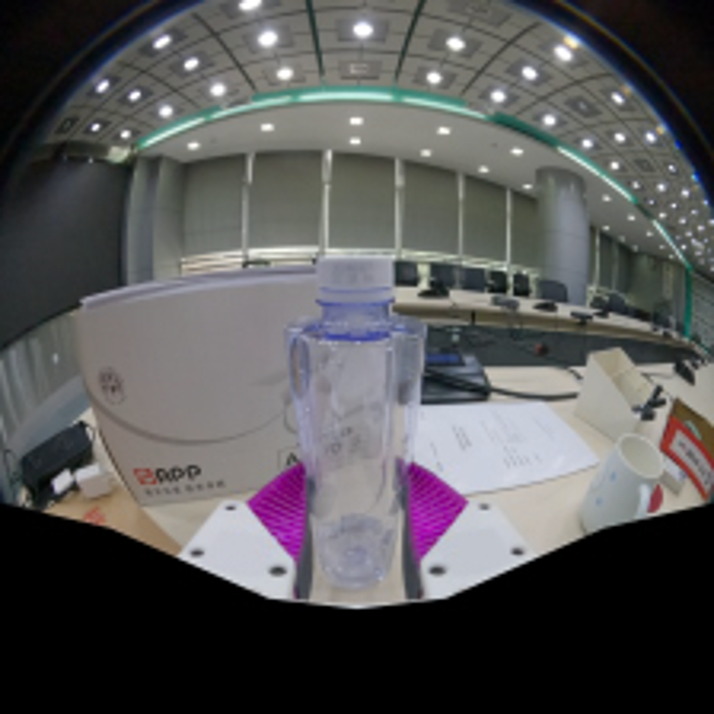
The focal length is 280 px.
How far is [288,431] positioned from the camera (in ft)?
0.837

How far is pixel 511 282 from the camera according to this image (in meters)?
5.470

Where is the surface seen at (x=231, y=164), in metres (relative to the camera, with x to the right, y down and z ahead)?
(-2.275, -3.411, 3.666)

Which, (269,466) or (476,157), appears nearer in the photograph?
(269,466)

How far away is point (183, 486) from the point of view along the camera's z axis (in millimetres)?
218

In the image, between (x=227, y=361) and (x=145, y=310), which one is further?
(x=227, y=361)

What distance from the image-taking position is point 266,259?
4.426 m

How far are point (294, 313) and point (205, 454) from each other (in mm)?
156

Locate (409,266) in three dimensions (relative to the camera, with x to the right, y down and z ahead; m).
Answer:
(0.909, -1.599, 4.756)

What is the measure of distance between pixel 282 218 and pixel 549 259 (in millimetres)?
4589

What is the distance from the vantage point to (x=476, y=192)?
472.4 centimetres

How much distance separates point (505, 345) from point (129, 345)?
1.987 metres

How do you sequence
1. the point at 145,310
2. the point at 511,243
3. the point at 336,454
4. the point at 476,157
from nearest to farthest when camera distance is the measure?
the point at 336,454
the point at 145,310
the point at 476,157
the point at 511,243

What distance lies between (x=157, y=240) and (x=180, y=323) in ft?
15.148

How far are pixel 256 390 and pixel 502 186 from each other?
6.775 m

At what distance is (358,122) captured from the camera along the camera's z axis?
2807 mm

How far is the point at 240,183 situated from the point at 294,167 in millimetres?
996

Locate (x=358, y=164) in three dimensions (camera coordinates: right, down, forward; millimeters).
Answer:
(-3, -3457, 4164)

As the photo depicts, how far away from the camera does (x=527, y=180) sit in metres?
3.903

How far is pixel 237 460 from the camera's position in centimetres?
23.9

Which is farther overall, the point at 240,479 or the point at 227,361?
the point at 240,479

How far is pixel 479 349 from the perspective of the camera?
1.842 m

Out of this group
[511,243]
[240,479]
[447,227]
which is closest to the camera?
[240,479]
